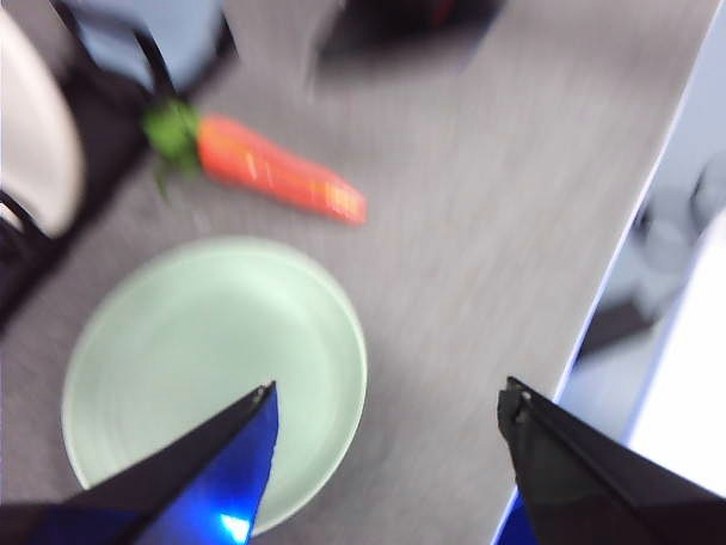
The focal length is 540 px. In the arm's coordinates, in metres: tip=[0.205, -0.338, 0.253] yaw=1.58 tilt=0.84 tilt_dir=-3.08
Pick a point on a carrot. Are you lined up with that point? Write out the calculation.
Carrot: at (281, 178)
Spot straight below the gripper: (417, 502)
Gap right in the image ≈ -0.097 m
Gap up in the image ≈ 0.230 m
Image right, in the arm's axes = (cos(yaw), sin(yaw)) = (cos(1.58), sin(1.58)) = (-0.009, 1.000)
Image up, in the arm's axes = (-sin(yaw), cos(yaw)) = (-1.000, -0.009)
Move = gap right × image right + gap up × image up = -0.097 × (-0.009, 1.000) + 0.230 × (-1.000, -0.009) = (-0.229, -0.099) m
New position = tip + move = (0.205, -0.338) + (-0.229, -0.099) = (-0.024, -0.437) m
Distance to move = √((-0.229)² + (-0.099)²) = 0.249 m
Lined up (within 0.02 m)? 0.249 ≥ 0.02, so no
